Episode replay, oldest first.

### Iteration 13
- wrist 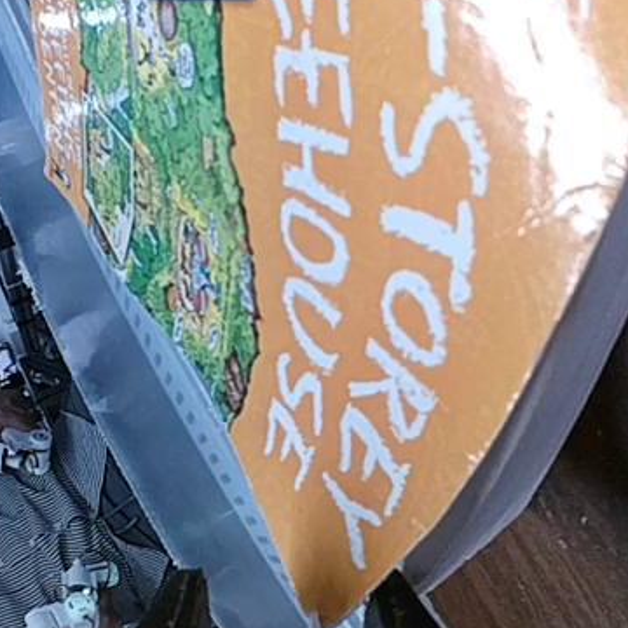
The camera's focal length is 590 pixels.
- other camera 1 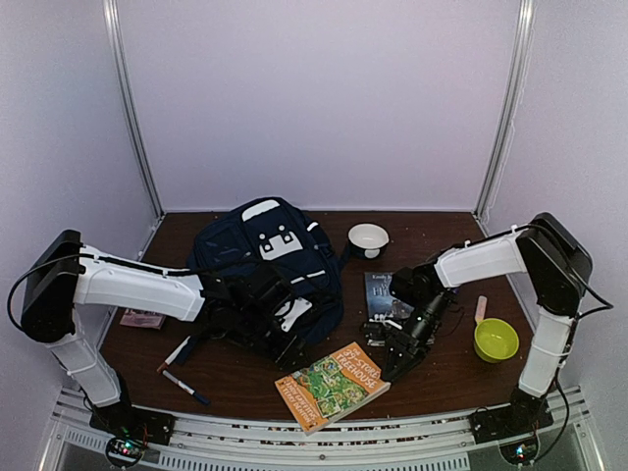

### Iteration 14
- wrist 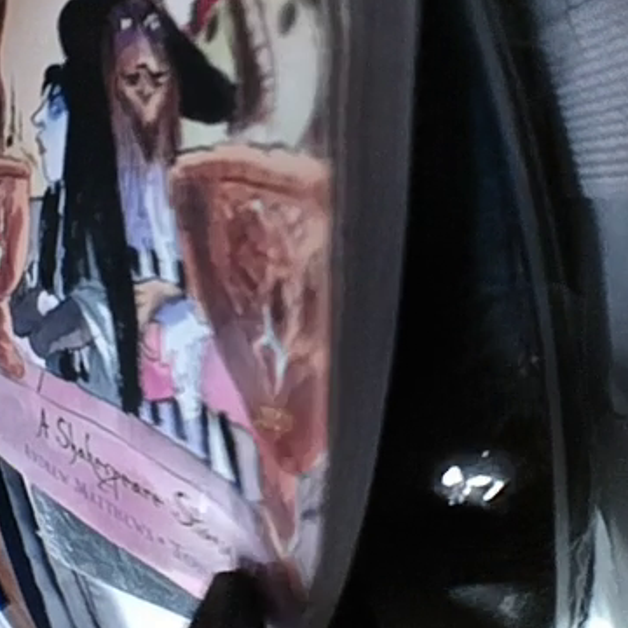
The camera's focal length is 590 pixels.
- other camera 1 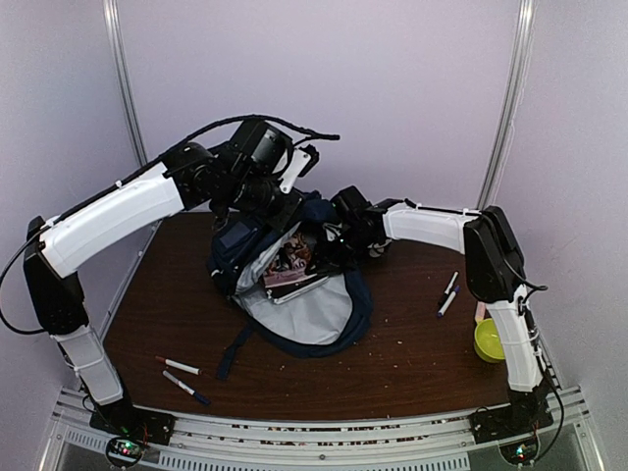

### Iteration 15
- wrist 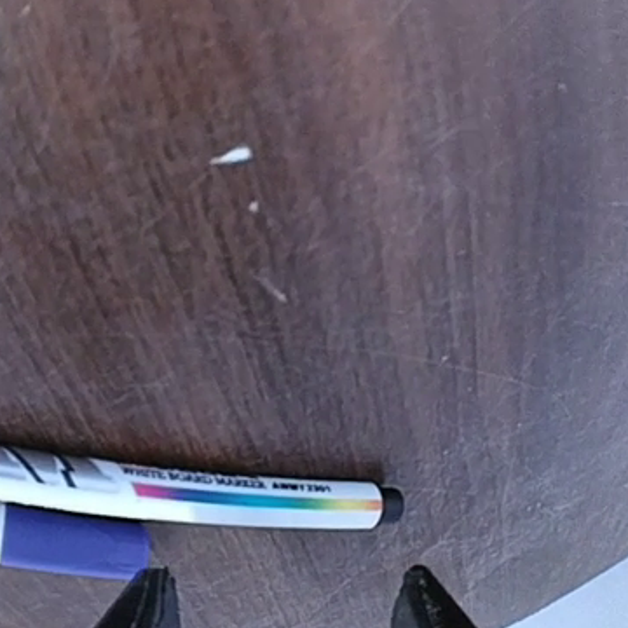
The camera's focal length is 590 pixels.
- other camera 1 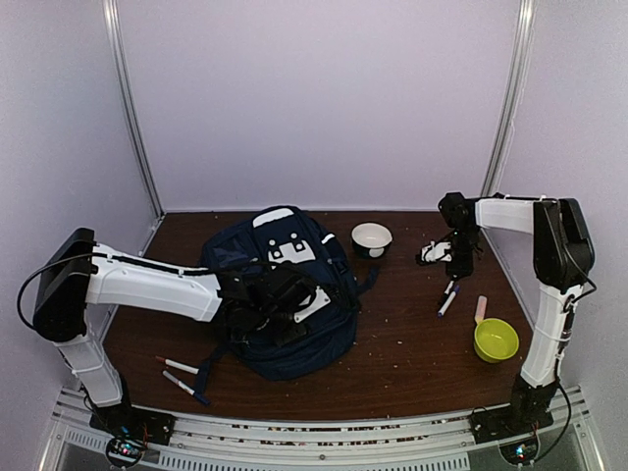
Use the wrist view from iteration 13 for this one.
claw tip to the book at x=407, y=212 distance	6.8 centimetres
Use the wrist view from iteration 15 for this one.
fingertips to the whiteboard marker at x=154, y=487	3.1 centimetres
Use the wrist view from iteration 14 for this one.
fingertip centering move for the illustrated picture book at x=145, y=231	left by 2.3 centimetres; up by 5.6 centimetres
